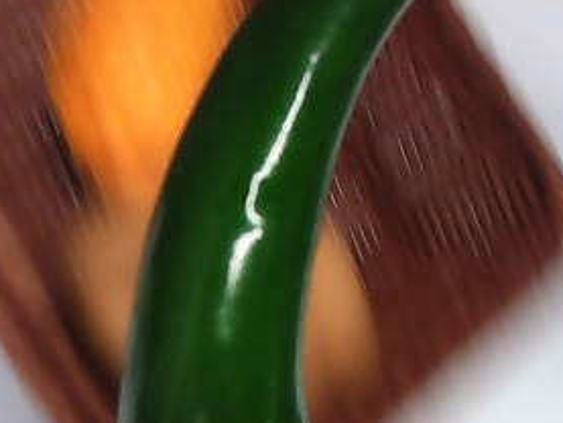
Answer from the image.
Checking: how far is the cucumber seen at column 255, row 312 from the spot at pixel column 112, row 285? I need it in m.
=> 0.149 m
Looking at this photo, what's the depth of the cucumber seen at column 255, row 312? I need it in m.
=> 0.108 m
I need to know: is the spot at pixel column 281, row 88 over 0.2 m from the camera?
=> no
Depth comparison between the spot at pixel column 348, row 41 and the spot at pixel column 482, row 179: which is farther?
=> the spot at pixel column 482, row 179
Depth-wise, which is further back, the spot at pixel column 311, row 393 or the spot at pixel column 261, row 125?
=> the spot at pixel column 311, row 393
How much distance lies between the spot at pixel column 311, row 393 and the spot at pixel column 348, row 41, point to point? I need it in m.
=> 0.193 m
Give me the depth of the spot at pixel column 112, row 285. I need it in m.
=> 0.250 m
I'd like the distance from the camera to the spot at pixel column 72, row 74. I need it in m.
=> 0.248 m
